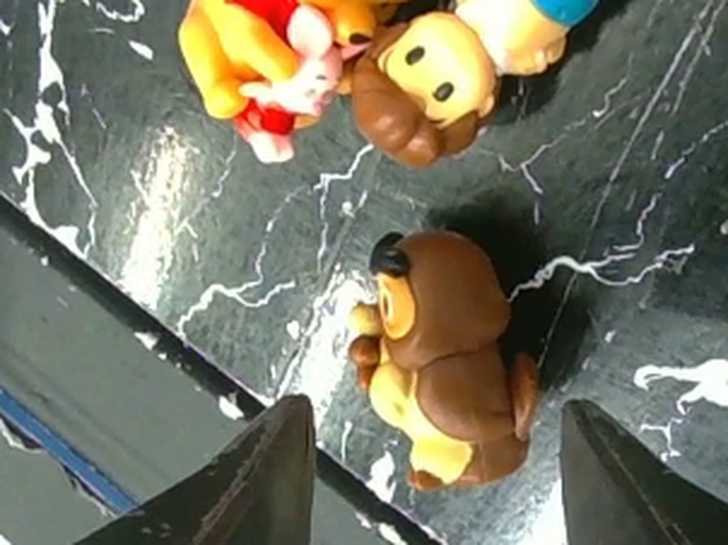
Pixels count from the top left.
depth separation the spot at pixel (712, 107) to the spot at pixel (201, 254): 7.6 cm
depth separation the spot at pixel (394, 44) to the spot at pixel (63, 107): 7.6 cm
depth at the spot at pixel (654, 444): 17.4 cm
camera-to-spot at pixel (509, 437) distance: 16.3 cm
the spot at pixel (553, 206) depth (from camera): 16.7 cm
